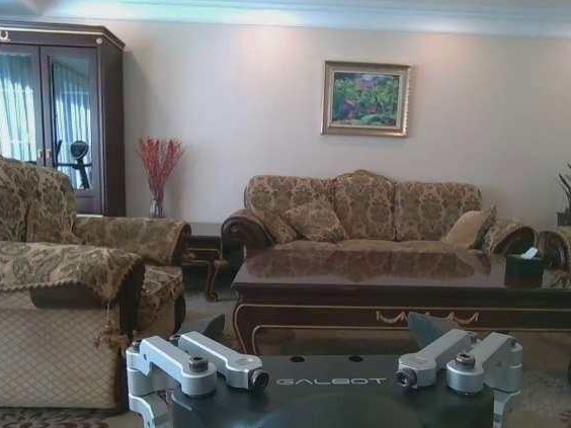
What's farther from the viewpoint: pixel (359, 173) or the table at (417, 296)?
pixel (359, 173)
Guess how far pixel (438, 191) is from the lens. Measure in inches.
135.5
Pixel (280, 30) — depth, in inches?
142.9
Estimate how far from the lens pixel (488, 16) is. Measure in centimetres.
361.8
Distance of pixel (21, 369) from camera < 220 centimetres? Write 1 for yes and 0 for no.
1
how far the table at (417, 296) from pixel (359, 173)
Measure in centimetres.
204.3
